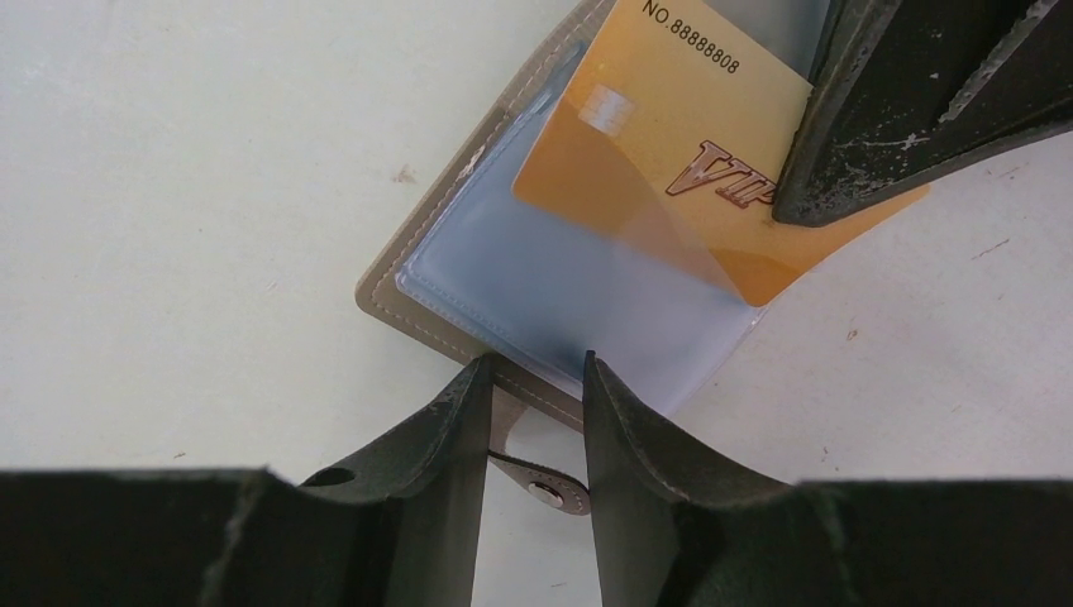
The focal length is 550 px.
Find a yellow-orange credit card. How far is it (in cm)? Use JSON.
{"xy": [653, 165], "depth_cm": 12.1}
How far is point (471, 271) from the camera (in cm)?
12.9
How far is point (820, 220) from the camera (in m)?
0.130
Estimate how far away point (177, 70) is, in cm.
10.3
